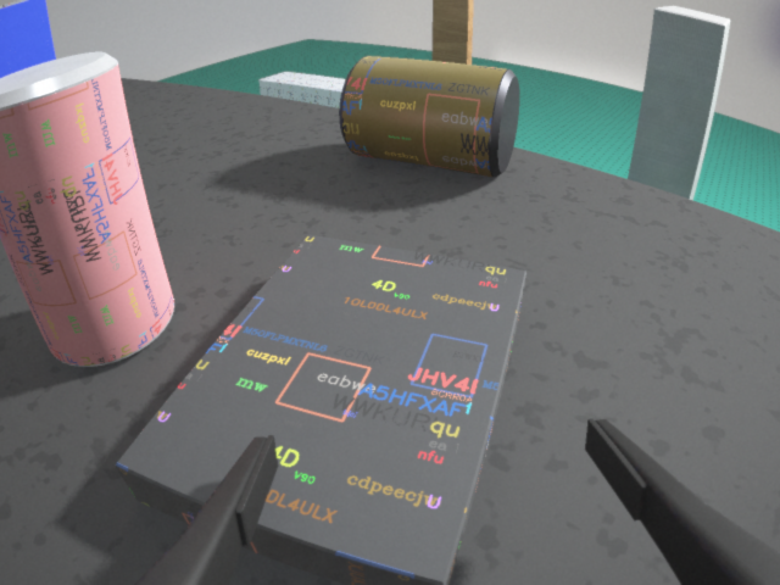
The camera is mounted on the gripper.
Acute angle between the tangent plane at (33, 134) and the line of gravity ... 0°
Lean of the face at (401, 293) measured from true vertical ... 90°
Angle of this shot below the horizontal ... 36°
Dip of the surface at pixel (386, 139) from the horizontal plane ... 74°
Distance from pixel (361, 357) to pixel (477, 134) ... 7.3 inches
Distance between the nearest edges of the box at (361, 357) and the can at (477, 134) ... 4.5 inches
